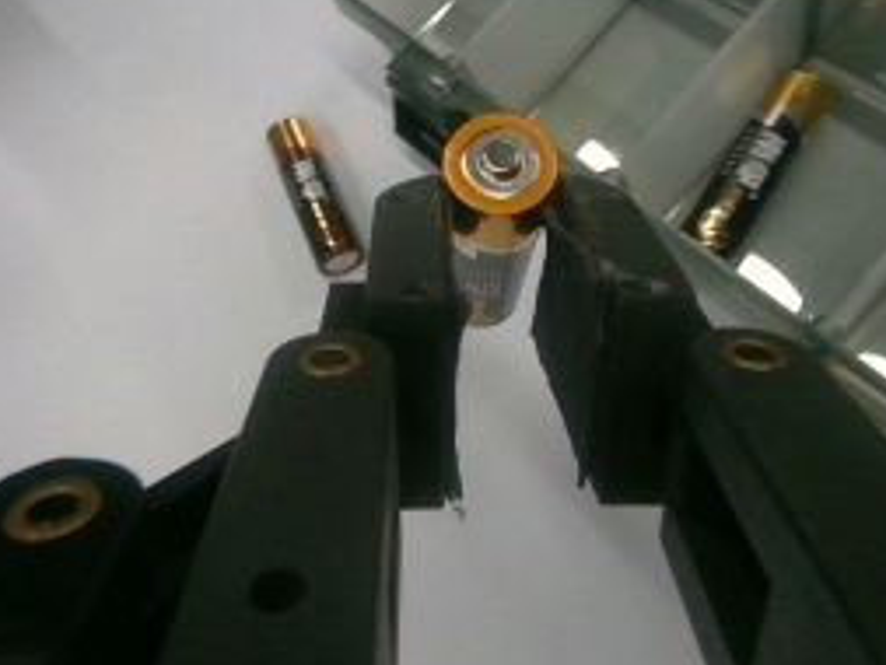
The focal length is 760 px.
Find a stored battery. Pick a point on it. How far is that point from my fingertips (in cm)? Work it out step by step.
Where the fingertips would meet: pixel (499, 317), depth ≈ 11.2 cm
Stored battery: pixel (754, 166), depth ≈ 17.3 cm
Forward = object depth - fingertip depth = 17.3 - 11.2 = 6.1 cm
Right of the fingertips ≈ 6.3 cm
Down from the fingertips ≈ -3.0 cm
Total distance = √(forward² + right² + down²) = √(6.1² + 6.3² + (-3.0)²) = 9.3 cm
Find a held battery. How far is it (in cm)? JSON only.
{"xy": [495, 215], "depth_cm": 10.2}
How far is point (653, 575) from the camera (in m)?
0.16
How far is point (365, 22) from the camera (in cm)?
19.4
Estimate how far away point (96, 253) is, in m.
0.26
